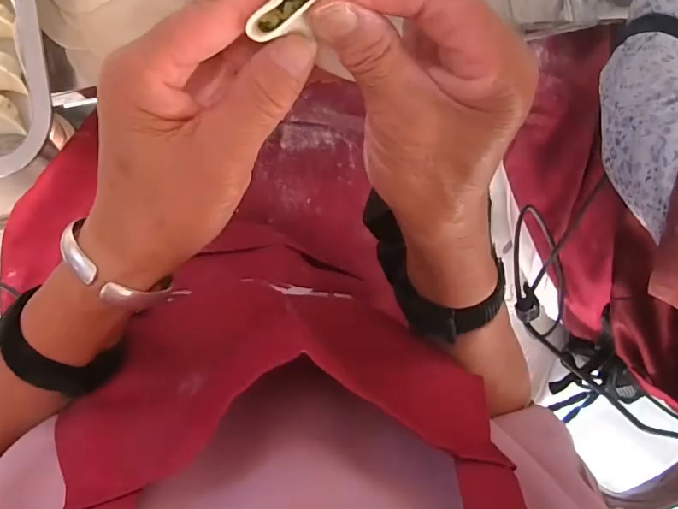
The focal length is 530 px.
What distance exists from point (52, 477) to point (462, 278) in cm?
20.6

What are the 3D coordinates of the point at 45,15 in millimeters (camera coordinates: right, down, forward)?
(-200, -165, 296)

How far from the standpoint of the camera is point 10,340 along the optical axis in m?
0.210

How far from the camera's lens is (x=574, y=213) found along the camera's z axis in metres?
0.497

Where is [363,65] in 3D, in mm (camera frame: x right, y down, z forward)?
(10, -66, 178)

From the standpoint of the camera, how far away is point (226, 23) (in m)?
0.160

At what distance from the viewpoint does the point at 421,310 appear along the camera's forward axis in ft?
0.924

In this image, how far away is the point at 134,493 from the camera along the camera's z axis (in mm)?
183

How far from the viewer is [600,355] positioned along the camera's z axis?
0.536 m

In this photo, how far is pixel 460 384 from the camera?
0.264 m

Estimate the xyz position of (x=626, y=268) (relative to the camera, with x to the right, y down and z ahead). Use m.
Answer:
(0.264, 0.023, 0.428)

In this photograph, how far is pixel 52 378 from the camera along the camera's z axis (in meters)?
0.222

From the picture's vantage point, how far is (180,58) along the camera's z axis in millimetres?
161
